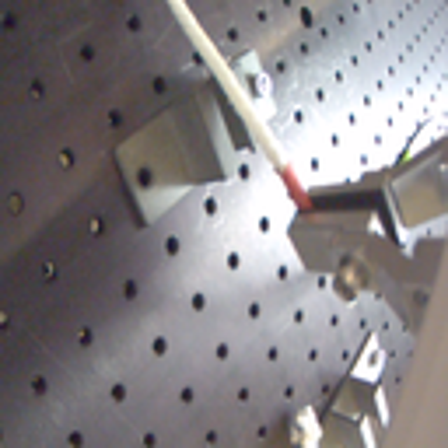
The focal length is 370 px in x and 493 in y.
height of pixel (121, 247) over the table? Approximately 0.0 centimeters
